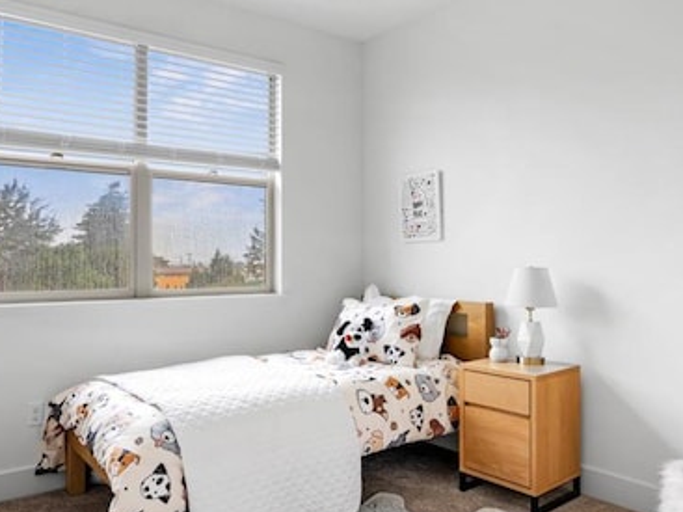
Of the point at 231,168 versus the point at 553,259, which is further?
the point at 231,168

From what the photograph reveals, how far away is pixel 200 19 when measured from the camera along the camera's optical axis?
3.29 metres

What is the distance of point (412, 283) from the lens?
3.68 m

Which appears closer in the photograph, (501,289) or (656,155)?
(656,155)

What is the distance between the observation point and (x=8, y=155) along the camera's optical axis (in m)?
2.72

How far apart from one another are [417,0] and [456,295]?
1.72m

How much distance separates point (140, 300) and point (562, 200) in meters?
2.22

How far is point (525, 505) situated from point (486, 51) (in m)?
2.34

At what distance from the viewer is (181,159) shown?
3.24 meters

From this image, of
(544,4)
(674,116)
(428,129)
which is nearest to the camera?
(674,116)

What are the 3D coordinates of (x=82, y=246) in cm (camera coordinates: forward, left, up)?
(293, 135, 5)

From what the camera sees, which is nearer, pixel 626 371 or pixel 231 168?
pixel 626 371

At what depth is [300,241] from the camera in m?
3.72

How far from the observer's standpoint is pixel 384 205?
3879 mm

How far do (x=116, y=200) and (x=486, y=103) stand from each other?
209 centimetres

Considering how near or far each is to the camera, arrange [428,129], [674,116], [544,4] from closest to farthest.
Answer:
[674,116] → [544,4] → [428,129]

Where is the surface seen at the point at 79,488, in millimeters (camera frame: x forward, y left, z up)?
(2673, 1268, -1124)

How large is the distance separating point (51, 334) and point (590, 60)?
289 cm

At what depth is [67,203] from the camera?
9.50 ft

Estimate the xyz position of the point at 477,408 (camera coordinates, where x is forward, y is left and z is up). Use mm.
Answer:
(2769, -638, -726)

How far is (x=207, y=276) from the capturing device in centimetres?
342

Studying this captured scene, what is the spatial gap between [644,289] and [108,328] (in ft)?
8.35

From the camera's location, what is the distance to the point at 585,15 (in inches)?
112
